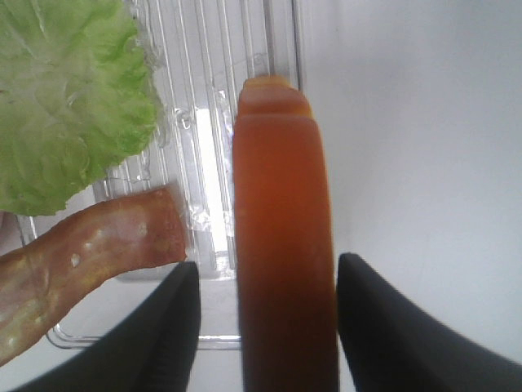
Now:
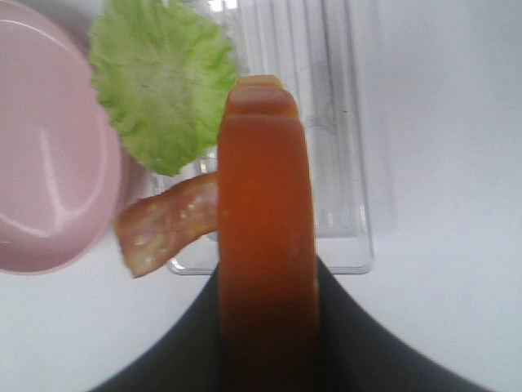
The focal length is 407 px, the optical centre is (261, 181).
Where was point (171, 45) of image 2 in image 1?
[48, 25]
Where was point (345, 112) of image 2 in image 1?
hidden
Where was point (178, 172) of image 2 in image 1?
[62, 207]
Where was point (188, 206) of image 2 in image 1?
[83, 246]
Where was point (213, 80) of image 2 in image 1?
[113, 75]
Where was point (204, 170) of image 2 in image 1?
[107, 194]
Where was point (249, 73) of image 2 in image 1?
[163, 66]
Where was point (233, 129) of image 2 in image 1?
moved
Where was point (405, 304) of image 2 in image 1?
hidden
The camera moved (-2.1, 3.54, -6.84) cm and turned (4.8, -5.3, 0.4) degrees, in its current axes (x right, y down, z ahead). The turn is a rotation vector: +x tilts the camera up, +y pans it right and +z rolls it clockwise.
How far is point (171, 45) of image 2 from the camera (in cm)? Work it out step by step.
In image 1: (48, 25)
Lens distortion: small
With the camera's turn undone = (48, 25) rotated by (-4.8, 5.3, -0.4) degrees = (98, 70)
Disparity in x = 98 − 171 = -73 px
Pixels from centre = 98 − 261 = -163 px
Depth = (focal length × move right − pixels from centre × move ahead) ÷ disparity = (407 × (-2.1) − (-163) × (-6.84)) ÷ (-73) = (-854.7 − 1114.92) ÷ (-73) = -1969.62 ÷ (-73) = 27.0 cm
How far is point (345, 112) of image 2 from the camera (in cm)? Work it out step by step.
In image 1: hidden, so can't triangulate
Depth by eye ≈ 27.3 cm
